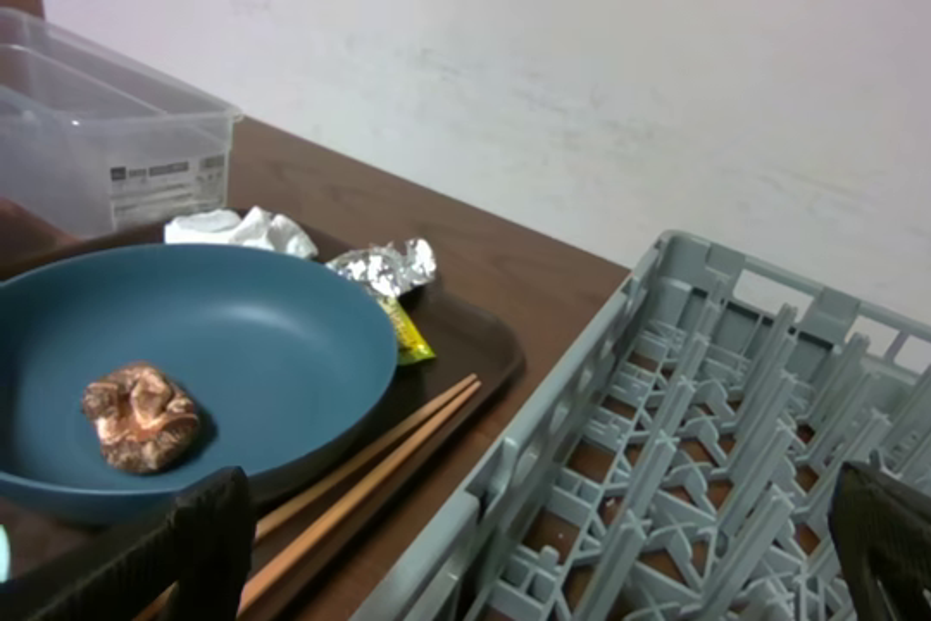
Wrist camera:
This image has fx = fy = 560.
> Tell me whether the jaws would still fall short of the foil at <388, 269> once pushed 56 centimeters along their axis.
No
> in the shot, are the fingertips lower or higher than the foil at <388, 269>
Lower
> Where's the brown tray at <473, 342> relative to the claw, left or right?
Left
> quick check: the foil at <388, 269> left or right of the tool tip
Left
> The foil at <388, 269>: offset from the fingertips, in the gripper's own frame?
Left: 12.5 centimeters, down: 8.3 centimeters and forward: 33.6 centimeters
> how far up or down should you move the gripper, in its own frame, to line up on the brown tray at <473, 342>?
Down: 13.0 centimeters
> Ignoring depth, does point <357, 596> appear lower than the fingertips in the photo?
Yes
